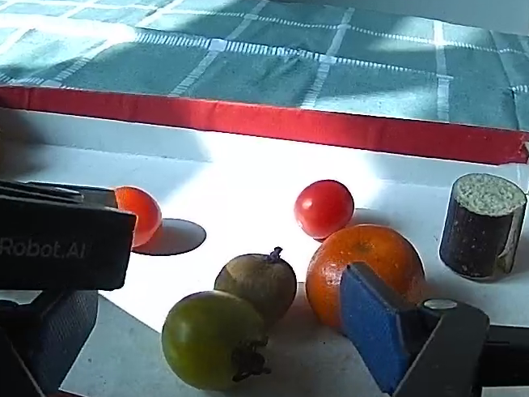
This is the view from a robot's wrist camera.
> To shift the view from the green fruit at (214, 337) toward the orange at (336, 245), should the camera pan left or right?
right
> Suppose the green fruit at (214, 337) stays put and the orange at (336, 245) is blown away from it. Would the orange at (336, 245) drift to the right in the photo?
yes
